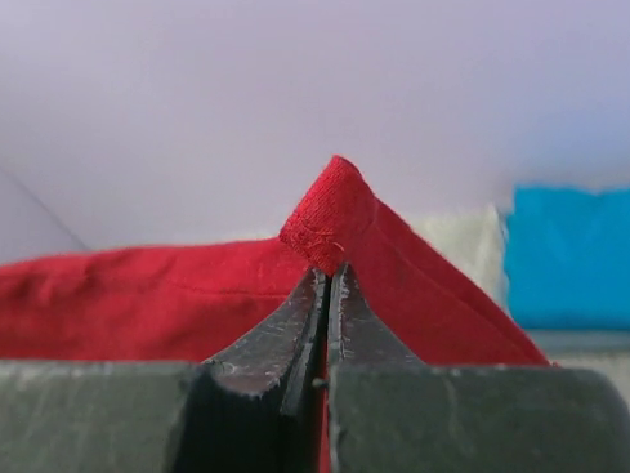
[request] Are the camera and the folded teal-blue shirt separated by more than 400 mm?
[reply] Yep.
